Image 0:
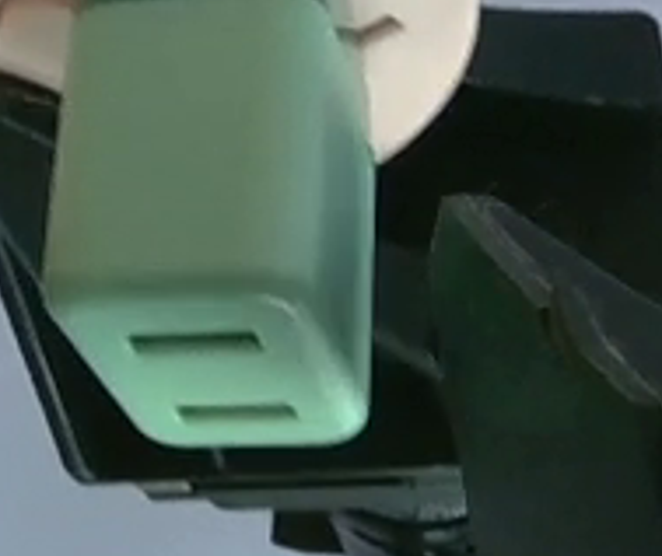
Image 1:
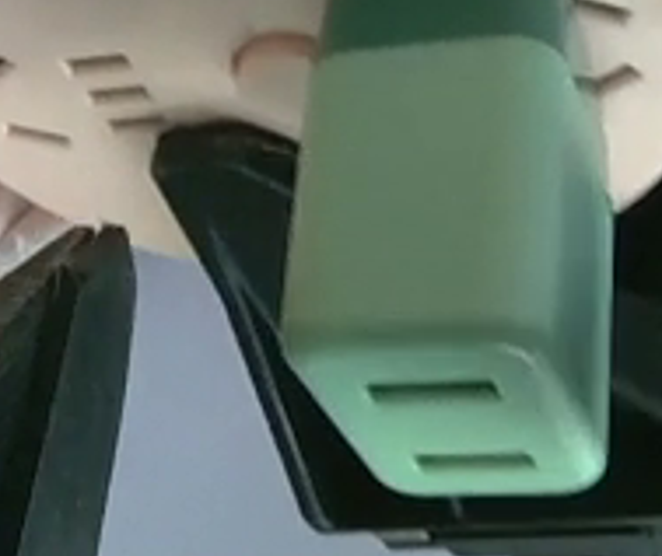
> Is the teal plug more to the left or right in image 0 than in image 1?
Left
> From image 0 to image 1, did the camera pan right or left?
Left
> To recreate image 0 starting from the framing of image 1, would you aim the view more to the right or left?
Right
